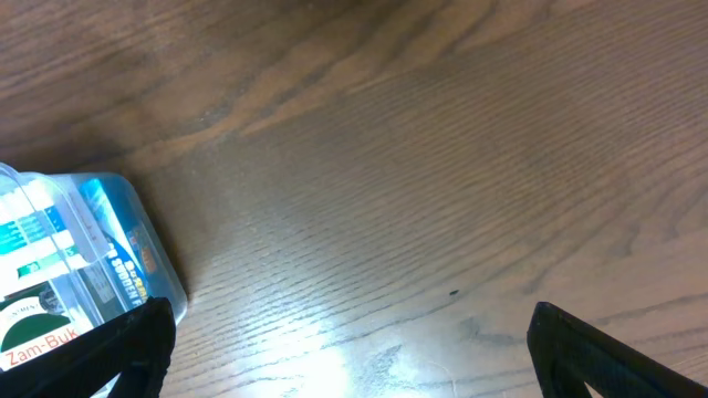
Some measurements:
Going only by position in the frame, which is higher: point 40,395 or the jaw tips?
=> the jaw tips
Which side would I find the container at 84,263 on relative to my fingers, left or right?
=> left
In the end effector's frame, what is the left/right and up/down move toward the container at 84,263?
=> 14.6 cm left, 4.3 cm down
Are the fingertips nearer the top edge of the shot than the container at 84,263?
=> no
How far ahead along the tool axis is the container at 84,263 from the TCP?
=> about 8.9 cm
